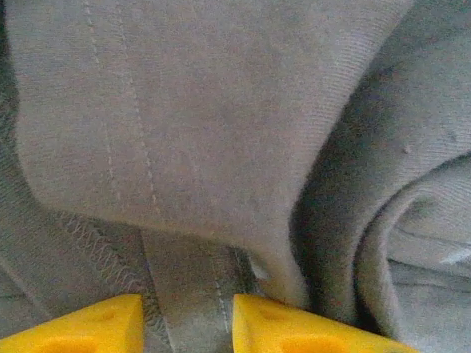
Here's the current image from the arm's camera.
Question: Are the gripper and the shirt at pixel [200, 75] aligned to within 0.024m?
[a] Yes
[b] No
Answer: [b]

